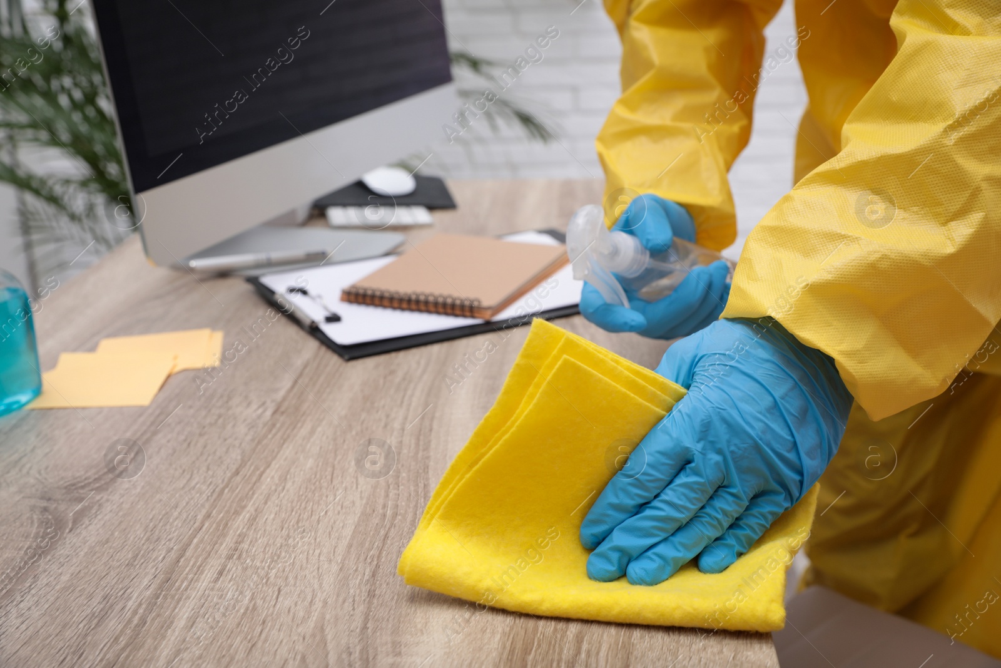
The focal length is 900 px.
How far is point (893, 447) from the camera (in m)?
0.752
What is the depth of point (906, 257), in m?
0.541
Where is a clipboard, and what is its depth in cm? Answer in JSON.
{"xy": [413, 337], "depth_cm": 77.5}
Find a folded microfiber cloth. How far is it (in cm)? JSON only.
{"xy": [555, 491], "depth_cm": 52.4}
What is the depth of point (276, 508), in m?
0.574
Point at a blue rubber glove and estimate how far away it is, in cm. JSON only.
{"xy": [719, 454], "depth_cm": 53.3}
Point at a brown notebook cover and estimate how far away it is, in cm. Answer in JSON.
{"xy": [458, 277], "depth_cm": 84.2}
